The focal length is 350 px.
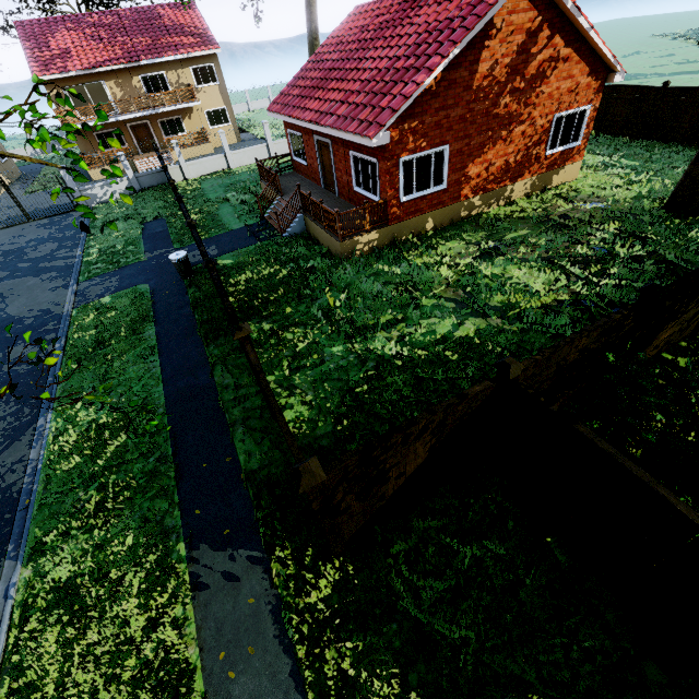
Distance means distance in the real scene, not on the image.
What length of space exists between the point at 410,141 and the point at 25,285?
658 inches

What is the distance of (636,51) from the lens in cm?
4638

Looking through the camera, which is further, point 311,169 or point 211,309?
point 311,169

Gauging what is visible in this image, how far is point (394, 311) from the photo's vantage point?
10109 mm

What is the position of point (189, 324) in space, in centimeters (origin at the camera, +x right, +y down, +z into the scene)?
(-505, -78, 1102)

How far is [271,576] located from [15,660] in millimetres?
3859

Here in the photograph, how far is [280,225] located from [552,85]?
11.2m

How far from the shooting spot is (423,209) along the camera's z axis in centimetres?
1294

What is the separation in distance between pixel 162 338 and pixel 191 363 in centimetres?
187

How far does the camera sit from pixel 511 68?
37.5ft

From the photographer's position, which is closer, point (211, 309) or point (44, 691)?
point (44, 691)

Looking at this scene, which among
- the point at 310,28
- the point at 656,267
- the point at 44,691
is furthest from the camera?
the point at 310,28

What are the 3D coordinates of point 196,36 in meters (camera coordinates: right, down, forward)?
(-12.47, -25.42, 28.39)

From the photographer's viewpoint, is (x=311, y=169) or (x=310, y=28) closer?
(x=311, y=169)

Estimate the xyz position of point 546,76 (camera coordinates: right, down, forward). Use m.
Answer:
(6.89, -9.53, 12.22)

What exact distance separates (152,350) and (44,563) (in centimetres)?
553

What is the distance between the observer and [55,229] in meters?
20.1

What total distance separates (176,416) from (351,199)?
10.9 m

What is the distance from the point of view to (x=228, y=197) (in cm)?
2025

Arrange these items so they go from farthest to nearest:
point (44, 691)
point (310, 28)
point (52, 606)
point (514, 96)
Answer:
1. point (310, 28)
2. point (514, 96)
3. point (52, 606)
4. point (44, 691)

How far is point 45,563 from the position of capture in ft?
19.9

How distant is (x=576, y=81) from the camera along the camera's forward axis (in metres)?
12.9

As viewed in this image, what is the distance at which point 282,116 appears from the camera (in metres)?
16.1
